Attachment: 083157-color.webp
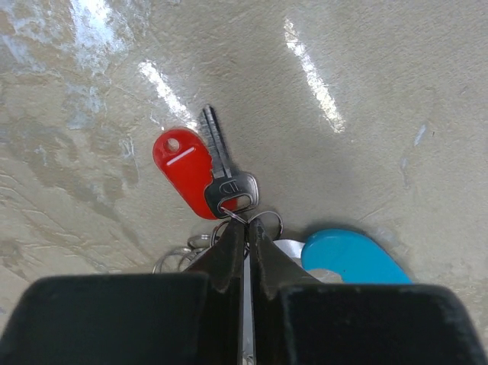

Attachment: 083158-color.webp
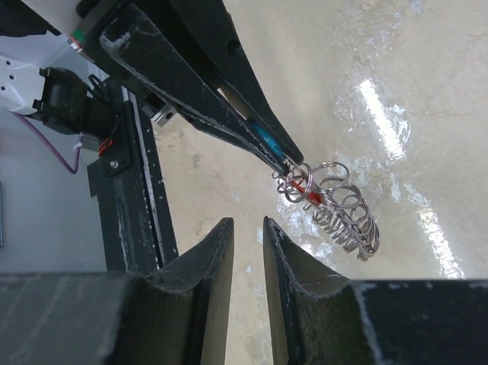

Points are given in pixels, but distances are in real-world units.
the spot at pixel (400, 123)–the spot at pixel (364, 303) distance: 35 cm.
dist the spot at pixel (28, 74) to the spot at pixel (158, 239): 29 cm.
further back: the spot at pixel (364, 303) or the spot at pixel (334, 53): The spot at pixel (334, 53).
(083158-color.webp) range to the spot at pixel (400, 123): 34 cm.
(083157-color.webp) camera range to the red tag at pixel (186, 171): 13 cm.
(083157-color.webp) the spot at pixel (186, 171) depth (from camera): 13 cm.
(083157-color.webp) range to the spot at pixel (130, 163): 14 cm.
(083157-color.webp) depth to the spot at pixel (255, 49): 11 cm.
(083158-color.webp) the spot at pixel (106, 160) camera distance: 54 cm.
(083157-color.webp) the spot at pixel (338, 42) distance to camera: 11 cm.
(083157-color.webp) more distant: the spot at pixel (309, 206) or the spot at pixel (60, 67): The spot at pixel (309, 206).
